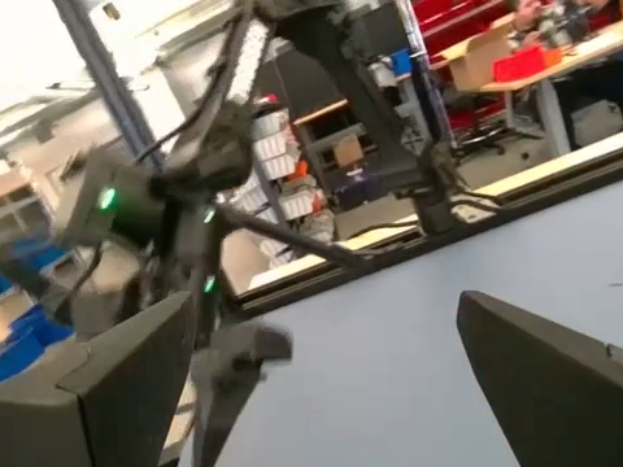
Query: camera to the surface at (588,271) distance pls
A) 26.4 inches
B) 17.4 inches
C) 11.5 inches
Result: B)
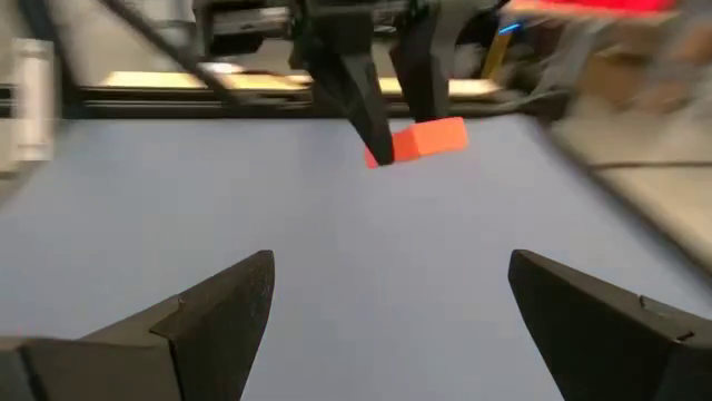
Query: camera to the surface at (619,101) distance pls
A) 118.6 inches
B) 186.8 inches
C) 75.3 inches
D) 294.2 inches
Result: A)
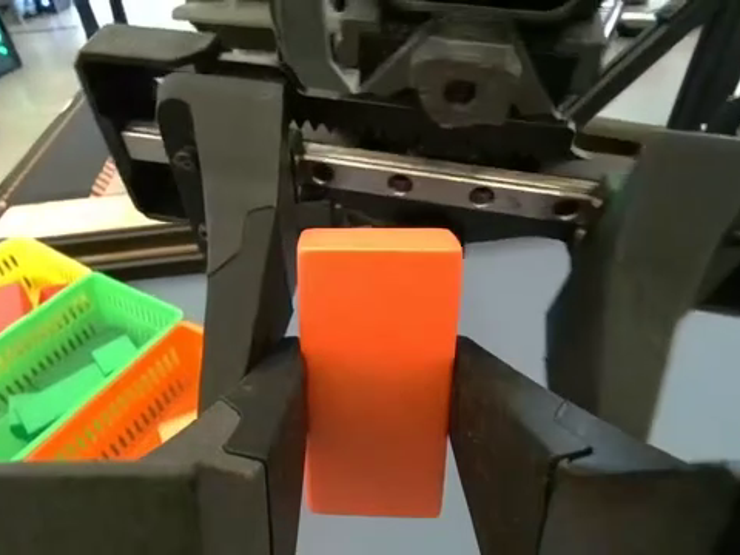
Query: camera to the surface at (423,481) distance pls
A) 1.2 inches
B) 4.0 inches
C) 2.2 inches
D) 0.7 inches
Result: B)
